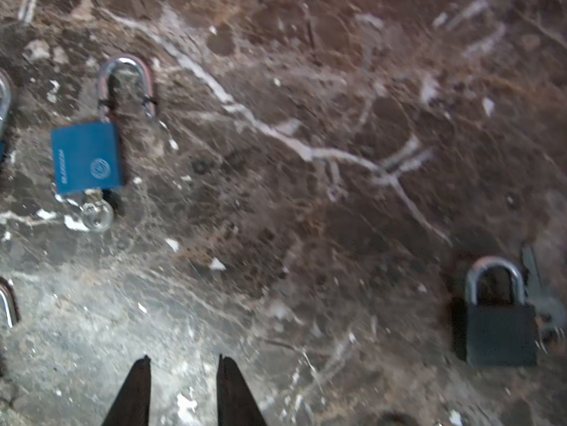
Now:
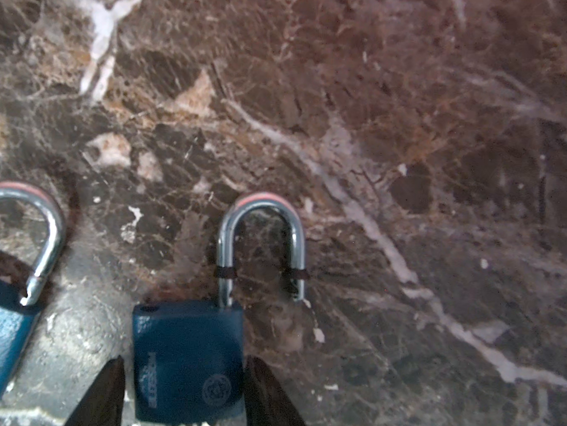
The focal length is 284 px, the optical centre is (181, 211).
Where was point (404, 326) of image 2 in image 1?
[228, 131]
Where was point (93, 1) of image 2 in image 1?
out of view
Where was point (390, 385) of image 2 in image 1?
[225, 172]
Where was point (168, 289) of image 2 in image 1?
[75, 124]
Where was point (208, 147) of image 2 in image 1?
[92, 37]
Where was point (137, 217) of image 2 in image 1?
[55, 86]
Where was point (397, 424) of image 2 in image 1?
[233, 198]
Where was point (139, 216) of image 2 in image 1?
[57, 85]
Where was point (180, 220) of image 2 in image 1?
[81, 84]
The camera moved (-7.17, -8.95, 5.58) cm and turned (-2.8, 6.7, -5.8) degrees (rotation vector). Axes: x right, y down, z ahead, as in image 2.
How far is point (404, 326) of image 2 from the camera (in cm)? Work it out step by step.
Match in image 1: (228, 131)
Lens distortion: small, but non-square pixels can throw off triangulation
Depth ≈ 10.7 cm
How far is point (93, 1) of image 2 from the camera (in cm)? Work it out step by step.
Match in image 1: out of view, so can't triangulate
Depth ≈ 9.9 cm
